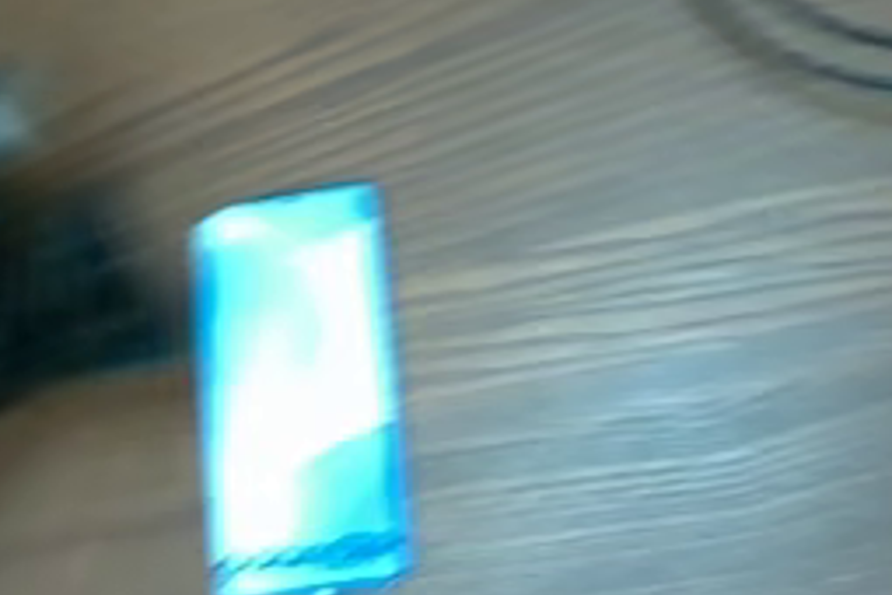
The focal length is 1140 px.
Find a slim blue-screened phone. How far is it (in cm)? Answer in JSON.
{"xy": [306, 505], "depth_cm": 44.2}
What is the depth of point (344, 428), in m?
0.45
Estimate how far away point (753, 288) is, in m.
0.43
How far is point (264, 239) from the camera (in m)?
0.48
